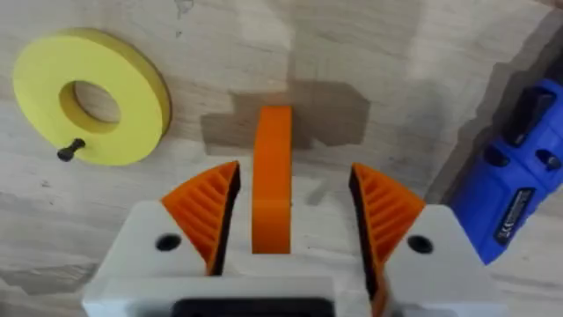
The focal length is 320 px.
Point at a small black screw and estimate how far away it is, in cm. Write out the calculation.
Location: (71, 151)
Opposite edges: (60, 159), (80, 139)
Span in pixels = sqrt((80 - 60)^2 + (159 - 139)^2) = 28 px
Actual span: about 1.7 cm
Distance = focal length * actual span / span in pixels = 320 * 1.7 / 28 = 19.4 cm
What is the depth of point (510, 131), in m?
0.191
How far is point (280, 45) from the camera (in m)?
0.190
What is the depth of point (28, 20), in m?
0.185
